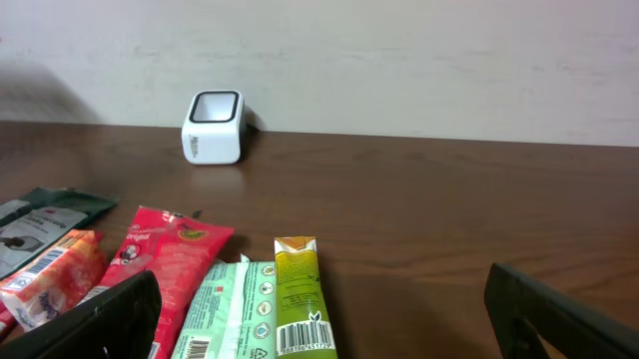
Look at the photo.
Give the coordinates of the barcode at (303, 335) relative to where the fingertips meet when the gripper is closed, in cm, camera axes x right, y down, z forward. Answer: (-0.8, 6.3, 10.5)
